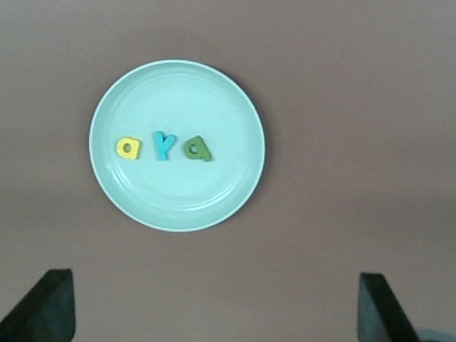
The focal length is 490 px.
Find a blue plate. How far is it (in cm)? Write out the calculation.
Location: (183, 183)
Edges: (89, 145), (264, 145)
Size in pixels = 264 - 89 = 175 px
Real size: about 19.8 cm
Distance = focal length * real size / size in pixels = 490 * 19.8 / 175 = 55.4 cm
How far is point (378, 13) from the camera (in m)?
0.534
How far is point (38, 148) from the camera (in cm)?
57.7
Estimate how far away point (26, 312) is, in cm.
12.3
